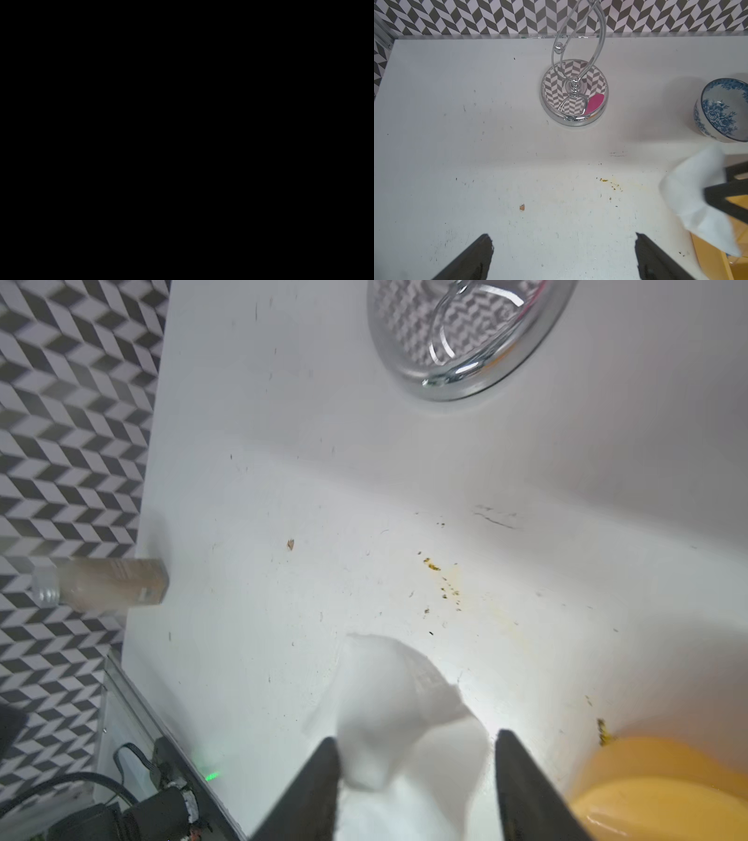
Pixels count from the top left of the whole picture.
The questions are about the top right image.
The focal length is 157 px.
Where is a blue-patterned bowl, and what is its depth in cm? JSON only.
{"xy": [730, 109], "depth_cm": 31.6}
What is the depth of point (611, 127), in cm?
33.0
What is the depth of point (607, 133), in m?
0.33
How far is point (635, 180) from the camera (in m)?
0.30
